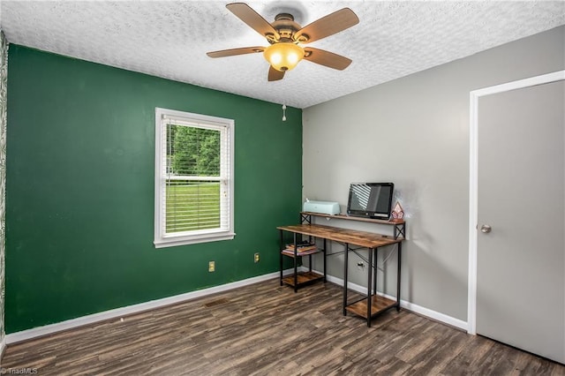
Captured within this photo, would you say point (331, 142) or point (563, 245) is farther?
point (331, 142)

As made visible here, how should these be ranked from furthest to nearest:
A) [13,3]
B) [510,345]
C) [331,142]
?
[331,142] → [510,345] → [13,3]

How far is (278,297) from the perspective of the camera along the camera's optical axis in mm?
3484

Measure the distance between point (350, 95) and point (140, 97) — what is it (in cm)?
253

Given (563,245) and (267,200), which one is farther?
(267,200)

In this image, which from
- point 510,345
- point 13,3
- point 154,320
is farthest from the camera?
point 154,320

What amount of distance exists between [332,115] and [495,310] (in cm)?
284

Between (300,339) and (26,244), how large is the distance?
2573mm

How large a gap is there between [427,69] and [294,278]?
115 inches

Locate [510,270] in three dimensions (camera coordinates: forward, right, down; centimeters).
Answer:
(242, 192, 69)

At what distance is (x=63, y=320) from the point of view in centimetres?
270

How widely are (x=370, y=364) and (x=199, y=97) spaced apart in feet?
10.6

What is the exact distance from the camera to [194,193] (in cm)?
351

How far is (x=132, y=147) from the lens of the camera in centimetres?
306

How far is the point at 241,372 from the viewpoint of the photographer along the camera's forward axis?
2.10 meters

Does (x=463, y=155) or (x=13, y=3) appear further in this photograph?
(x=463, y=155)

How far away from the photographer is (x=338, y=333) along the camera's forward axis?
8.68ft

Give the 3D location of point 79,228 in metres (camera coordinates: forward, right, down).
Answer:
(2.78, -1.97, 0.39)

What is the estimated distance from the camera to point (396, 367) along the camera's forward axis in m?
2.15

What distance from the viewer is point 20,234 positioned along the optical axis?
2.53 meters

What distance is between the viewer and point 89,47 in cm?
254

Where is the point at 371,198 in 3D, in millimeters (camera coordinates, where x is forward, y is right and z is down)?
(3404, 1050, 120)

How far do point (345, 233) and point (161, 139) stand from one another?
2398mm
